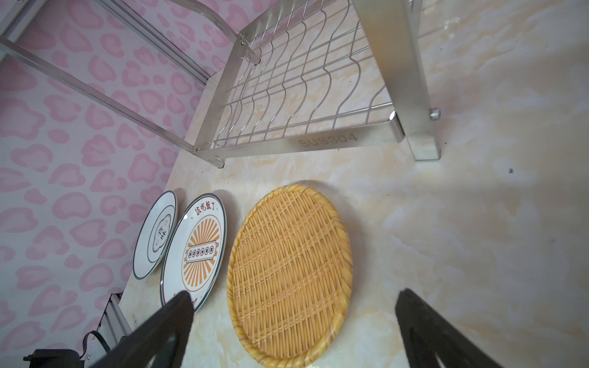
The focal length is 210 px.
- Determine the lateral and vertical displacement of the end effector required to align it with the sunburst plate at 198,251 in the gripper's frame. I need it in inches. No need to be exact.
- Left 7 inches, down 7 inches.
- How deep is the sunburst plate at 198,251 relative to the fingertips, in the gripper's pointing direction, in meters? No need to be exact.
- 0.23 meters.
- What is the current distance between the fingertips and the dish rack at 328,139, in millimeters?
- 147 millimeters.
